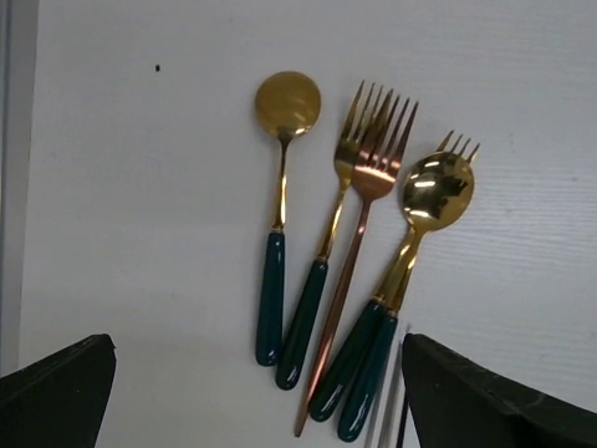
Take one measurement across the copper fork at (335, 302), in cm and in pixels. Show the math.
True size: about 22.0 cm
Endpoints: (296, 434), (398, 96)
Apparent size = sqrt((398 - 296)^2 + (434 - 96)^2) = 353 px
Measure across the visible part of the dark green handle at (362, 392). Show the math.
True size: about 8.2 cm
Endpoints: (344, 439), (393, 317)
Apparent size = sqrt((393 - 344)^2 + (439 - 317)^2) = 131 px
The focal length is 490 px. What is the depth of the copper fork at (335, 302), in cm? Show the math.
Depth = focal length * true size / apparent size = 490 * 22.0 / 353 = 30.5 cm
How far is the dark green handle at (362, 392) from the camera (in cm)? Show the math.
Depth = focal length * true size / apparent size = 490 * 8.2 / 131 = 30.7 cm
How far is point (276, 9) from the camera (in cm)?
30.0
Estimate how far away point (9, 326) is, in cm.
32.8
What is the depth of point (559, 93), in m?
0.29
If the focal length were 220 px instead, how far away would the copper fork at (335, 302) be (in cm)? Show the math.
Depth = focal length * true size / apparent size = 220 * 22.0 / 353 = 13.7 cm
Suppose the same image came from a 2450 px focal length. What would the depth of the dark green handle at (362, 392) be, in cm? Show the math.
Depth = focal length * true size / apparent size = 2450 * 8.2 / 131 = 153.4 cm
